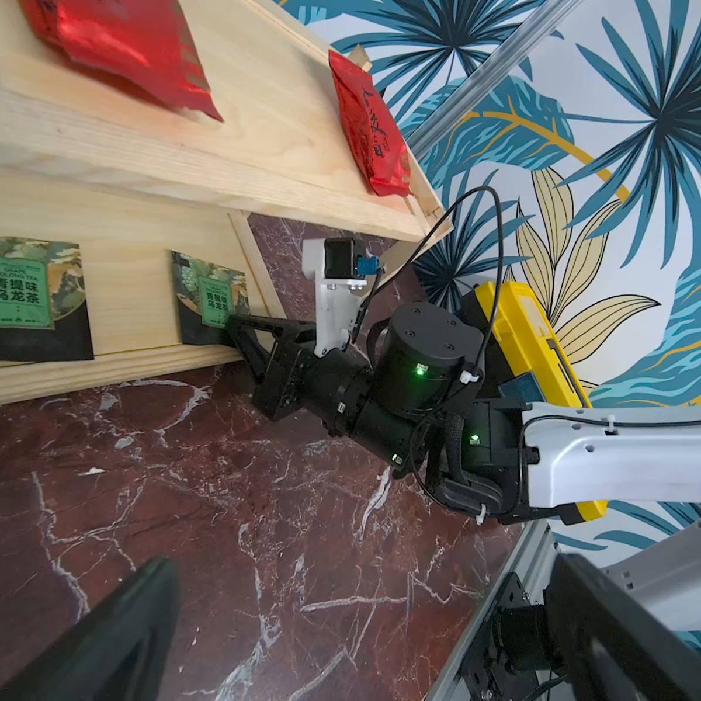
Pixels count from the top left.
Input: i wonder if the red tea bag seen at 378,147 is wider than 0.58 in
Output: Yes.
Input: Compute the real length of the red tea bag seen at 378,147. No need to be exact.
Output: 4 in.
